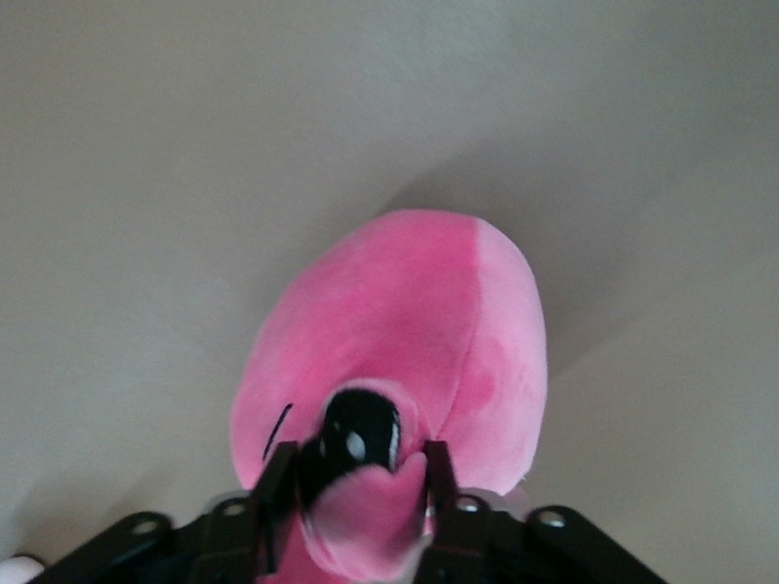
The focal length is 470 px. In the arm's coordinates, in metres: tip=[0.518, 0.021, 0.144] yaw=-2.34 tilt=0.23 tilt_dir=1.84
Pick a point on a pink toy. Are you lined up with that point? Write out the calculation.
Pink toy: at (414, 315)
Spot straight below the gripper: (361, 465)
Error right in the image ≈ 0.016 m
Error up in the image ≈ 0.046 m
Image right, in the arm's axes = (cos(yaw), sin(yaw)) = (cos(-2.34), sin(-2.34)) = (-0.696, -0.718)
Image up, in the arm's axes = (-sin(yaw), cos(yaw)) = (0.718, -0.696)
Move = error right × image right + error up × image up = 0.016 × (-0.696, -0.718) + 0.046 × (0.718, -0.696) = (0.022, -0.044) m
Target = tip + move = (0.518, 0.021) + (0.022, -0.044) = (0.540, -0.023) m
Distance to move = √(0.022² + (-0.044)²) = 0.049 m
Lined up (within 0.02 m)? 0.049 ≥ 0.02, so no
